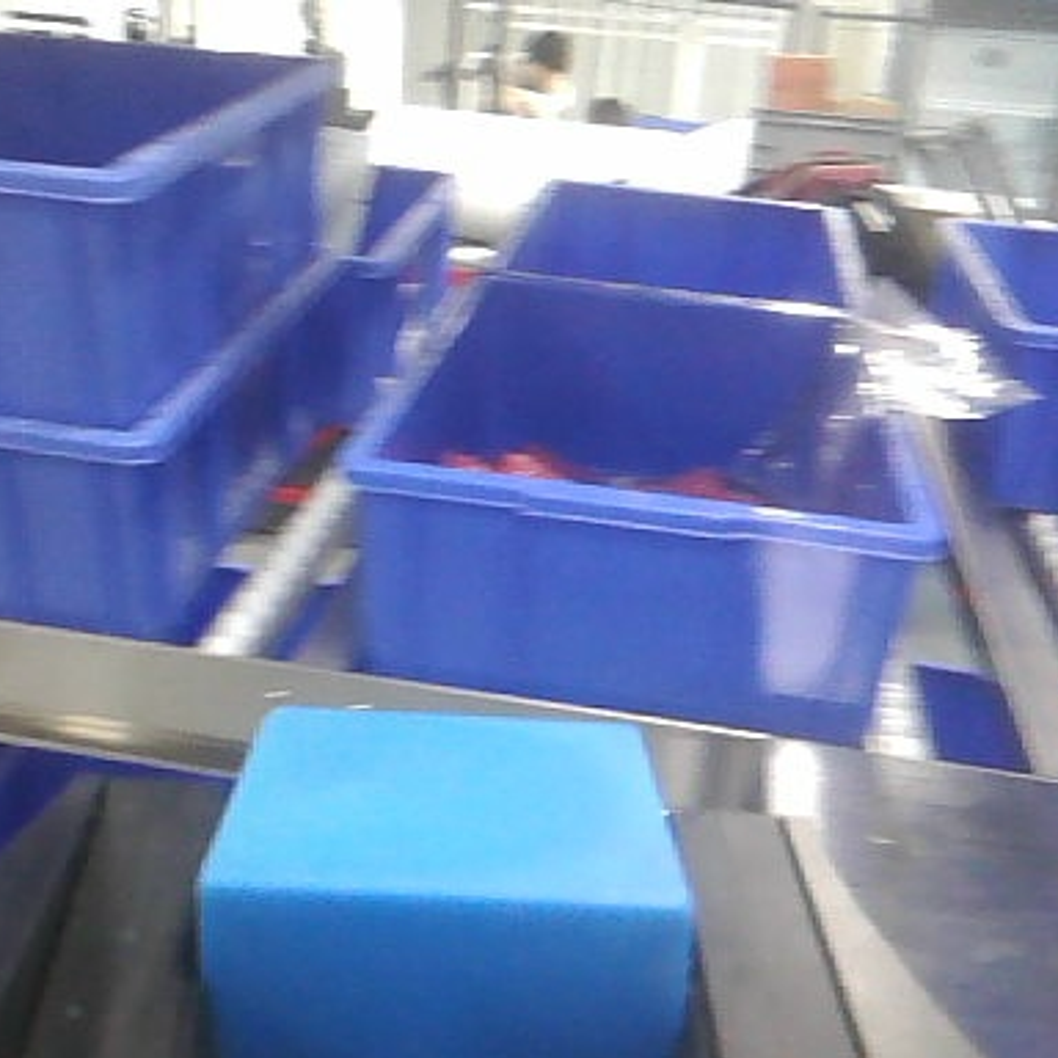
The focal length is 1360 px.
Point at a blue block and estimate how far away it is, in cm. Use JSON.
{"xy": [450, 907], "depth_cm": 9.1}
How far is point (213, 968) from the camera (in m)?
0.094
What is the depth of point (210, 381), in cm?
92.4
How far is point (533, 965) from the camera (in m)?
0.093
